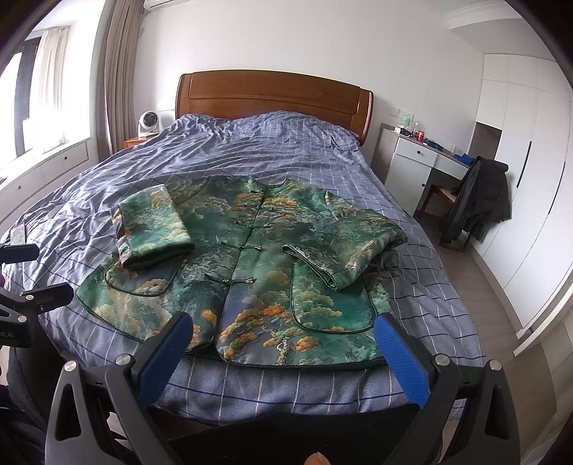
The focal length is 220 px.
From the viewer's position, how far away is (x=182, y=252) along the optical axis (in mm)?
375

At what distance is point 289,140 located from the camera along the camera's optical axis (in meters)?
1.396

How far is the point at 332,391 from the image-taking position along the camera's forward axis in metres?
0.253

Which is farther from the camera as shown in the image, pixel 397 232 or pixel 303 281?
pixel 397 232

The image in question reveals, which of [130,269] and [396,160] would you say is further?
[396,160]

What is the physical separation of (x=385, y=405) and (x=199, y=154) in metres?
1.164

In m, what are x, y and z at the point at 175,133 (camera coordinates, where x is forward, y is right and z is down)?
(1.337, -0.771, -0.838)

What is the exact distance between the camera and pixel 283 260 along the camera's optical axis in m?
0.395

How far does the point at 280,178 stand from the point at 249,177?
0.481ft

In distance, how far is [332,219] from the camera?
56.2cm

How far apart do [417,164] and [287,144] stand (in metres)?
1.113

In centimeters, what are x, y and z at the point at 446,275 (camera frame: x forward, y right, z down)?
(47.1, 44.9, 7.7)

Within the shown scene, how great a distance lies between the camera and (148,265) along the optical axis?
0.341 meters

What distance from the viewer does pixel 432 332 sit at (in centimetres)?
31.6

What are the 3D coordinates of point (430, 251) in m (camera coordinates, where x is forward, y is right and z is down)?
(0.554, 0.452, 0.014)

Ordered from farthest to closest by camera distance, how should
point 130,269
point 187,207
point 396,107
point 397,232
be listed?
point 396,107
point 187,207
point 397,232
point 130,269

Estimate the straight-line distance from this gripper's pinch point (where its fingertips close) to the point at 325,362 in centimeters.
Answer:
17.3

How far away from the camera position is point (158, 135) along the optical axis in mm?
1244

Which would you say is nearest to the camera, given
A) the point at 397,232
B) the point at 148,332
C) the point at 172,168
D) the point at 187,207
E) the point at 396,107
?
the point at 148,332

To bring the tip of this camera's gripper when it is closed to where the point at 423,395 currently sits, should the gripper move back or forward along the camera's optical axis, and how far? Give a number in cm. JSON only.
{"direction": "back", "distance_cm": 7.6}

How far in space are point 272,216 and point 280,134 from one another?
44.34 inches

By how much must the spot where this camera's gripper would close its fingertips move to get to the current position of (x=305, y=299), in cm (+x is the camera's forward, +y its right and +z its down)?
(20.1, 3.7, 4.3)

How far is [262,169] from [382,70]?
68.96 inches

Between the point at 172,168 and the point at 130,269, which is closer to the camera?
the point at 130,269

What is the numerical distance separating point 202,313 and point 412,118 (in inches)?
92.83

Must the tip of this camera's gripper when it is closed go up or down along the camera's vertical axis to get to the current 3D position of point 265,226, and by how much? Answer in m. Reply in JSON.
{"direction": "up", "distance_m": 0.083}

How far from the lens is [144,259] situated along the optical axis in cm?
33.6
